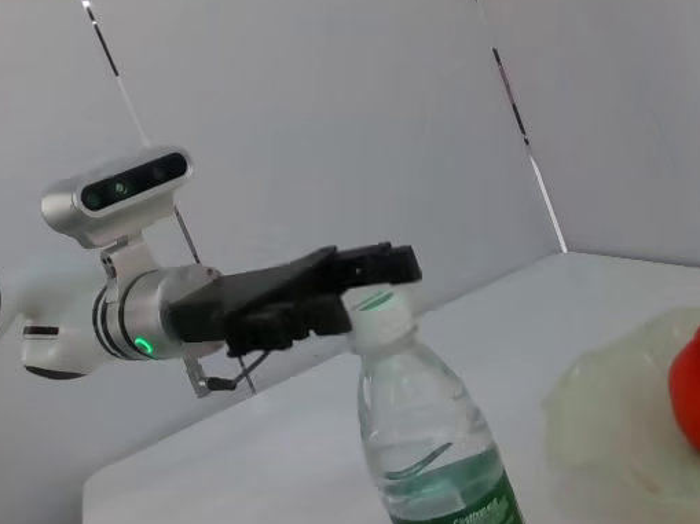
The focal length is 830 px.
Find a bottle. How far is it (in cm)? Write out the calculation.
Pixel: (435, 465)
Edge pixels: (369, 466), (486, 422)
Size in the image = √((486 - 369)² + (466 - 422)²) = 125 px
Physical size ≈ 5.7 cm
Depth = focal length · physical size / size in the image = 830 · 5.7 / 125 = 37.8 cm
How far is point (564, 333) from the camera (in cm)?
74.6
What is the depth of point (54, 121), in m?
0.853
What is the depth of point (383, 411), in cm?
37.7
